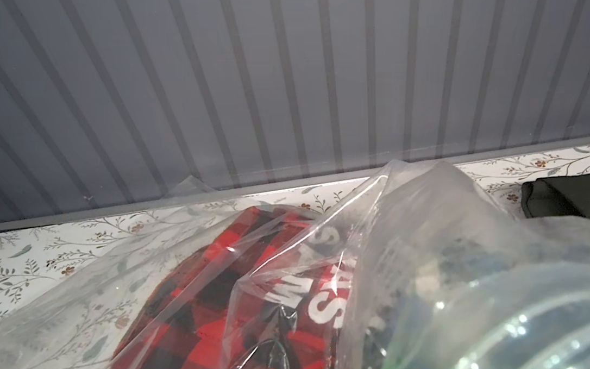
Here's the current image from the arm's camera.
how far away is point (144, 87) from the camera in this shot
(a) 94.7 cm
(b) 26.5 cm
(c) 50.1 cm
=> c
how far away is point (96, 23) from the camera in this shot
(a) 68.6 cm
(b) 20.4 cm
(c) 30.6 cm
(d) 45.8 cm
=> d
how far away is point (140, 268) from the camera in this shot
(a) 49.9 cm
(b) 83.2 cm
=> a
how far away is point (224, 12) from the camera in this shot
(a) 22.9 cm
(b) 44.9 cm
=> b
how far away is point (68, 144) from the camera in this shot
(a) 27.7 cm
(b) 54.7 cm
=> b
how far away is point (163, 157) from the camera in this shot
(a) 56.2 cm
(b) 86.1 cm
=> a
